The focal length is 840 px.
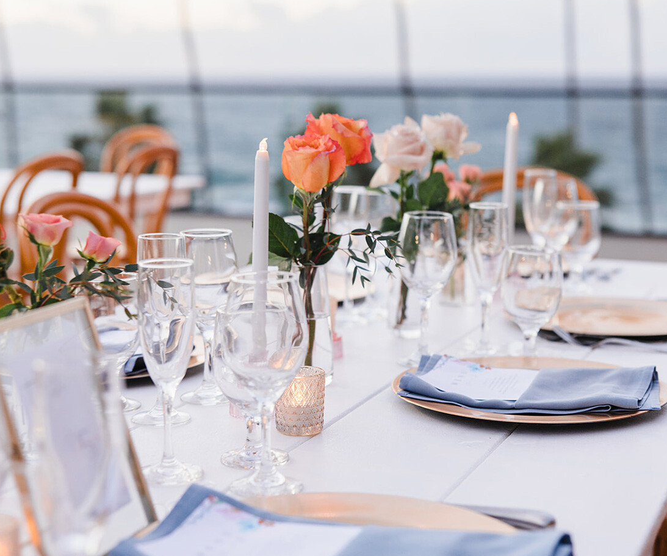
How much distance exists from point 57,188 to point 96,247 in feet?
9.00

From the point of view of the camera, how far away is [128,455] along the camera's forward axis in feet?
2.38

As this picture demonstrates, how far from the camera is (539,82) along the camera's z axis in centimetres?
444

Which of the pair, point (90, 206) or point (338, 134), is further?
point (90, 206)

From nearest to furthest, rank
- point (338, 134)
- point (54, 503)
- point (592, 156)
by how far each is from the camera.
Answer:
point (54, 503), point (338, 134), point (592, 156)

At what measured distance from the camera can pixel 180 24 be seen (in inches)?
203

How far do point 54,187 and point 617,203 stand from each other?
2.80 m

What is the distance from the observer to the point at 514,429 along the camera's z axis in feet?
3.39

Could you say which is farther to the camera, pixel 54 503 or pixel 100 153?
pixel 100 153

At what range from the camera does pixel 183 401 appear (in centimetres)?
114

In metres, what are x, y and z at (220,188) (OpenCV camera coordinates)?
(-0.72, -0.57, 5.36)

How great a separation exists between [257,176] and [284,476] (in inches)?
14.2

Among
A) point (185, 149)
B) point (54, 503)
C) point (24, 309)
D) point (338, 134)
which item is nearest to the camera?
point (54, 503)

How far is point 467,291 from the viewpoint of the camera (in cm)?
175

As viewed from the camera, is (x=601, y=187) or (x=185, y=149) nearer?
(x=601, y=187)

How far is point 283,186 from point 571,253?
3359 mm

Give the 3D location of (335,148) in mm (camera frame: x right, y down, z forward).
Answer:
(2, -168, 1086)

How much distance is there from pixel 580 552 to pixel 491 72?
4146mm

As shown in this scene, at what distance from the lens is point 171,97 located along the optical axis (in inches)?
211

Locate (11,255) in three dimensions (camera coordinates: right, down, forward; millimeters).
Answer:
(-349, -24, 911)

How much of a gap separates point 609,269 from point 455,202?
0.73 metres

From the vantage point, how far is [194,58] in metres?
5.18

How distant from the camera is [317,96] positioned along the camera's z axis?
503 centimetres
